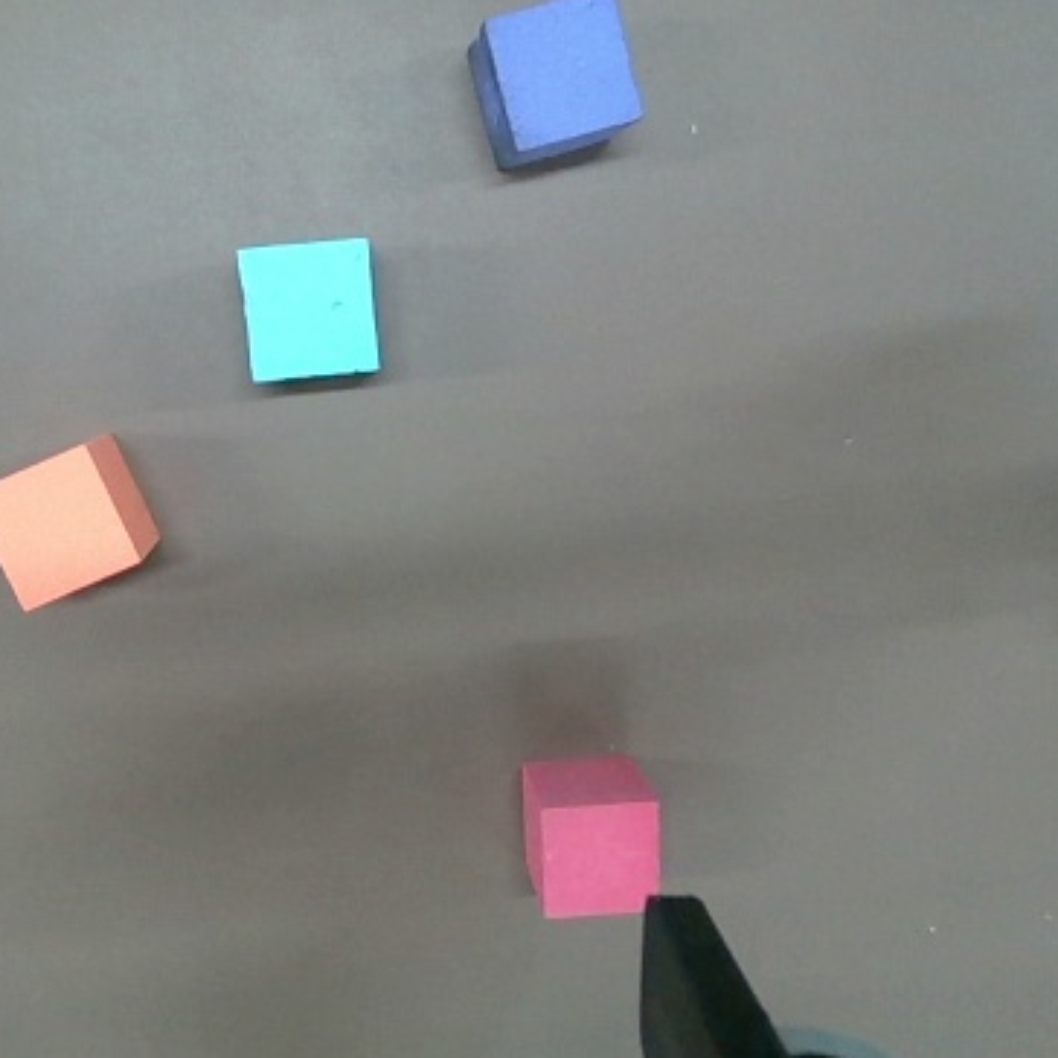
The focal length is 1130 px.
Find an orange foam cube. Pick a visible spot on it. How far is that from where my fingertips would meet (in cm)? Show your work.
Where the fingertips would meet: at (316, 921), depth ≈ 16.4 cm
Orange foam cube: at (65, 524), depth ≈ 51.0 cm
Ahead = object depth - fingertip depth = 51.0 - 16.4 = 34.6 cm
Right of the fingertips ≈ -13.5 cm
Down from the fingertips ≈ -4.9 cm
Total distance = sqrt(ahead^2 + right^2 + down^2) = sqrt(34.6^2 + (-13.5)^2 + (-4.9)^2) = 37.5 cm
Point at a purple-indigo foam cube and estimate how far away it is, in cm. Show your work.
Position in the image: (547, 62)
Edge pixels: (481, 99), (629, 58)
Size in the image = sqrt((629 - 481)^2 + (99 - 58)^2) = 154 px
Physical size ≈ 6.8 cm
Depth = focal length * physical size / size in the image = 1130 * 6.8 / 154 = 49.9 cm
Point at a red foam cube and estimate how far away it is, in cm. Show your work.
Position in the image: (594, 809)
Edge pixels: (588, 760), (596, 914)
Size in the image = sqrt((596 - 588)^2 + (914 - 760)^2) = 154 px
Physical size ≈ 7.6 cm
Depth = focal length * physical size / size in the image = 1130 * 7.6 / 154 = 55.8 cm
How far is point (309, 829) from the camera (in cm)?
60.5
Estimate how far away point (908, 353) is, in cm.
57.9
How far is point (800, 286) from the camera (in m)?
0.570
